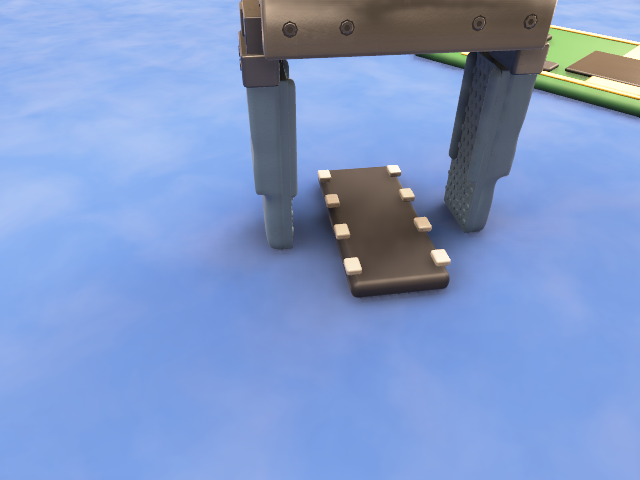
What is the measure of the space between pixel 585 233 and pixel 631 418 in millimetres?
99

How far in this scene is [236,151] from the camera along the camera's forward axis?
0.290 m

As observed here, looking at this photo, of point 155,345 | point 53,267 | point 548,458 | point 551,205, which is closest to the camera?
point 548,458

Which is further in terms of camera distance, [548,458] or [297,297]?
[297,297]

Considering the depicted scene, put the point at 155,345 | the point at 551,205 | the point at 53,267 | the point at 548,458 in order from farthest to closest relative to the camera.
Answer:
the point at 551,205, the point at 53,267, the point at 155,345, the point at 548,458

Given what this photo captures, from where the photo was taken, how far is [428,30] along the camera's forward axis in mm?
158

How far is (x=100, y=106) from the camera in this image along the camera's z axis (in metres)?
0.340

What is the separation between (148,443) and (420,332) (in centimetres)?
9.7

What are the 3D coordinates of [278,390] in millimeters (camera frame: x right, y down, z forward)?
(-13, 49, 161)

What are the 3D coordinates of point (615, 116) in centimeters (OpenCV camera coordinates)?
(19.7, -8.3, 33.2)

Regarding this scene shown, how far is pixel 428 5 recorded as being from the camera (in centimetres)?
15.4

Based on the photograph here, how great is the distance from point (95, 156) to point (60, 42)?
0.792ft

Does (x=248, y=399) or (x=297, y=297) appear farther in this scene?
(x=297, y=297)

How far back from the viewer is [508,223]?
0.770ft

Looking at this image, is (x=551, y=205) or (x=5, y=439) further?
(x=551, y=205)

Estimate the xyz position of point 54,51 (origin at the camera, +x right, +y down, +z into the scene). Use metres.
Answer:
(-0.232, -0.164, 0.433)

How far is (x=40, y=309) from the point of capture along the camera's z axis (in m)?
0.189

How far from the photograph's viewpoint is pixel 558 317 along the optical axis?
0.187 metres

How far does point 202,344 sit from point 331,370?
0.154 ft

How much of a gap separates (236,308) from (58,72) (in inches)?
12.23

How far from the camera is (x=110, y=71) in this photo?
39.5 cm

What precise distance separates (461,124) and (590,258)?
0.264ft

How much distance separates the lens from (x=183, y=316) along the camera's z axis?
186 mm
